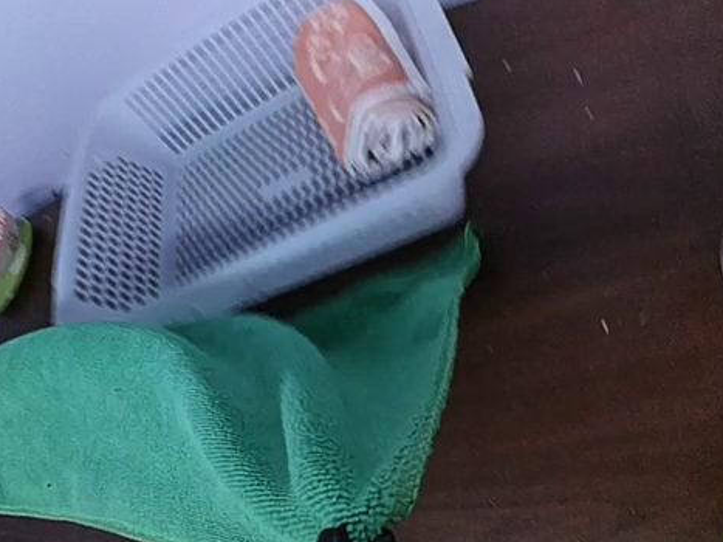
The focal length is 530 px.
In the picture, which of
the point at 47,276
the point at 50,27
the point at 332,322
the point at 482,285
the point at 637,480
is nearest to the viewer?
the point at 637,480

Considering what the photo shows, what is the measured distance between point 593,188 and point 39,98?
0.60m

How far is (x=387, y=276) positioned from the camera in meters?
0.36

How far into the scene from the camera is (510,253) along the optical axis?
33.0 cm

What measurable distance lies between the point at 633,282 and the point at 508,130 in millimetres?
145

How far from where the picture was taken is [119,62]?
1.651ft

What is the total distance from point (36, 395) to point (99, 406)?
0.04 meters

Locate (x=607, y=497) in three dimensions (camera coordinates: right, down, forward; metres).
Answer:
(0.136, 0.124, 0.249)

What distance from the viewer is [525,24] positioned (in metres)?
0.39

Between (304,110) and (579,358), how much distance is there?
31.7 centimetres

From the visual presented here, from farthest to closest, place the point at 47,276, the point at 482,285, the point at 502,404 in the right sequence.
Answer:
the point at 47,276
the point at 482,285
the point at 502,404

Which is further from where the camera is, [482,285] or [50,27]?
[50,27]

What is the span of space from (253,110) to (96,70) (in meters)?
0.20

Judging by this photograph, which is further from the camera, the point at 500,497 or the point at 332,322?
the point at 332,322

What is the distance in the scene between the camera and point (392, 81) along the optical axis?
0.34m

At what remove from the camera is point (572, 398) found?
28.0cm

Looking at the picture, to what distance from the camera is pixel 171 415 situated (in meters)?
0.18

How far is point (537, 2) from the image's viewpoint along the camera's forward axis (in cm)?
39.4

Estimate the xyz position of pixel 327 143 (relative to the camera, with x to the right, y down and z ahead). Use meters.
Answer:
(-0.028, -0.107, 0.431)

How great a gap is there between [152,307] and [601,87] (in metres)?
0.34

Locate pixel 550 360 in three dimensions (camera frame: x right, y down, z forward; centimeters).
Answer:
(11.1, 5.2, 29.4)

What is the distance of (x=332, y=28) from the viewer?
0.38m

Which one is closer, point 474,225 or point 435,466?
point 435,466
